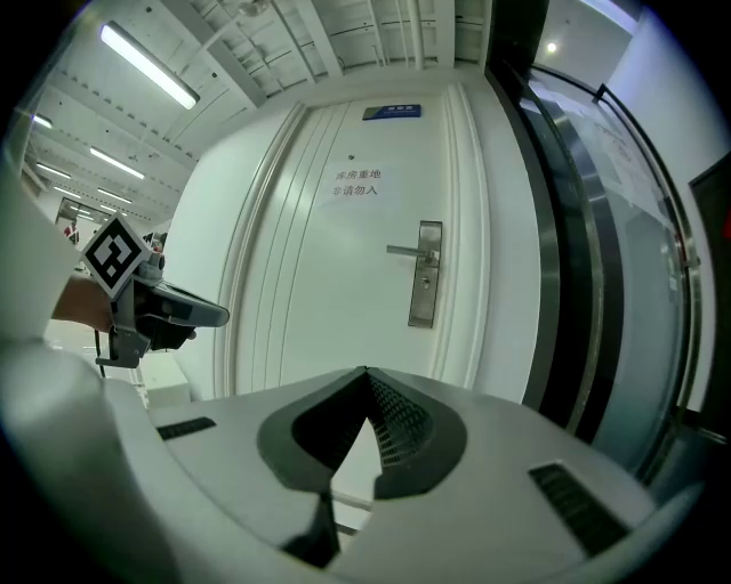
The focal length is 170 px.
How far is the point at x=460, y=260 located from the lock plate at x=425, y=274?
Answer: 113mm.
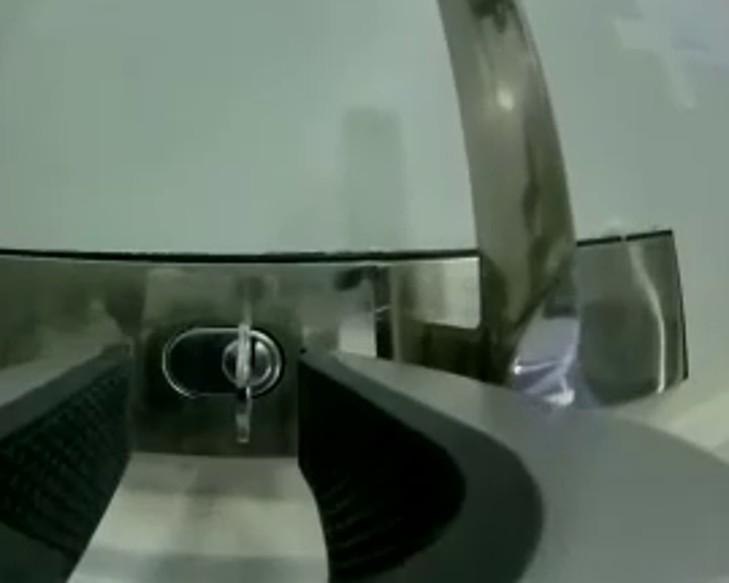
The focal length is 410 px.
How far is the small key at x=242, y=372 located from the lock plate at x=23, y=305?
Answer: 88mm.
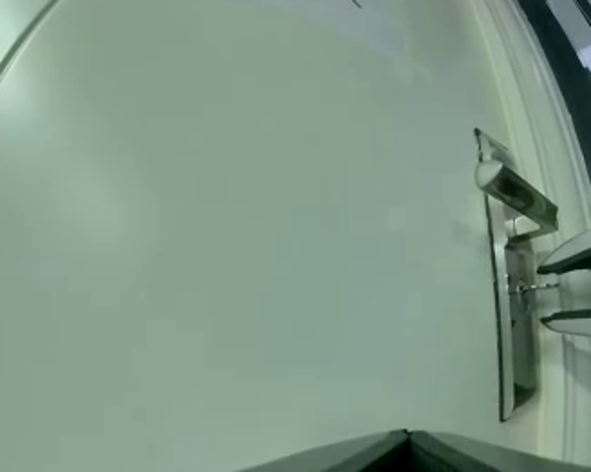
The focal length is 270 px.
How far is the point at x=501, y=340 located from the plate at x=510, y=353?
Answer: 19mm.
